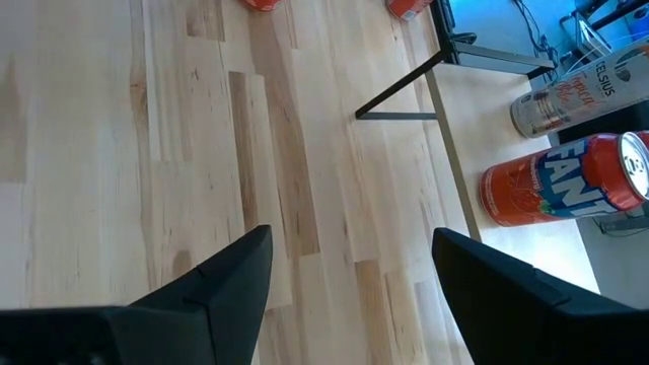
Query: Is the can at 595,90 right of the gripper or left of it?
Result: Right.
Query: With 9 cm more along my pointing direction, would I still be short of the canned beverage at 582,178? Write 1 for yes and 0 for no.
Result: 1
Query: Lateral offset, tool tip to the canned beverage at 582,178 in cm?
Result: Right 18.4 cm.
Query: What's the forward offset of the can at 595,90 from the fingertips along the tool axis in cm?
Result: Roughly 24.6 cm.
